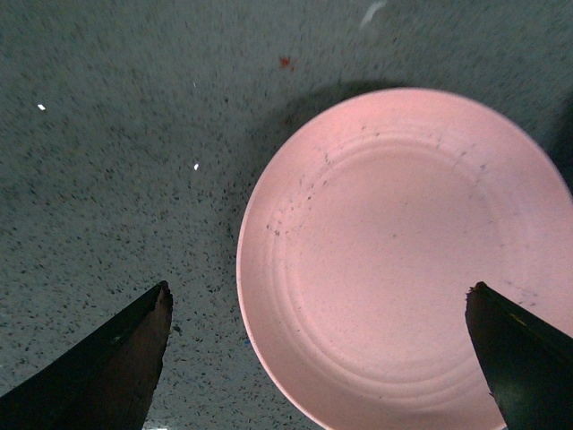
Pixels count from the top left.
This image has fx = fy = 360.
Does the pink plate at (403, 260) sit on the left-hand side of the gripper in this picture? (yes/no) no
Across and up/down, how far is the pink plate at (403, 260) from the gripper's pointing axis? The alignment correction needed for the pink plate at (403, 260) in the gripper's own frame is 7.1 cm right and 7.5 cm down.
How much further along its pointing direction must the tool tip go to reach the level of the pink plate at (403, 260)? The gripper's remaining advance to be level with the pink plate at (403, 260) is 11.8 cm.
